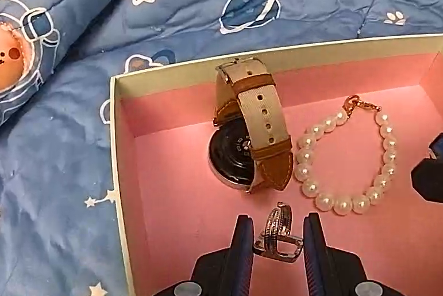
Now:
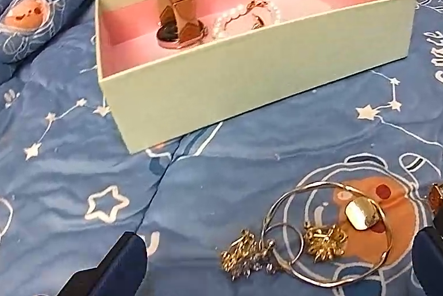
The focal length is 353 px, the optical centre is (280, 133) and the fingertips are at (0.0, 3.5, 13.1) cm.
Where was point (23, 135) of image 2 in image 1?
out of view
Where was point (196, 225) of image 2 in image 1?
out of view
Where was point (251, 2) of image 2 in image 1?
[353, 100]
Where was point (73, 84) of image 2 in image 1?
[79, 238]
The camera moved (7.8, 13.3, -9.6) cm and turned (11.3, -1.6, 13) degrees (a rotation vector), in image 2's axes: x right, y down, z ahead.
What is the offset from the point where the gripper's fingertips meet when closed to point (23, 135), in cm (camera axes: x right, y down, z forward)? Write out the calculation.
Same point in image 1: out of view, so can't triangulate
Depth by eye ≈ 18.5 cm
Right of the camera ≈ -16.7 cm
Down from the camera ≈ 0.1 cm
From the fingertips = (right, down, depth) − fingertips = (-16.7, 0.1, 18.5) − (0.0, 3.5, 13.1) = (-16.7, -3.4, 5.4) cm
Between the fingers? no
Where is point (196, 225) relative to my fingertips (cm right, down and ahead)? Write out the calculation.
Same point in image 1: out of view, so can't triangulate
Depth by eye ≈ 14.8 cm
Right of the camera ≈ -3.7 cm
Down from the camera ≈ 4.0 cm
From the fingertips = (right, down, depth) − fingertips = (-3.7, 4.0, 14.8) − (0.0, 3.5, 13.1) = (-3.7, 0.5, 1.7) cm
Between the fingers? no
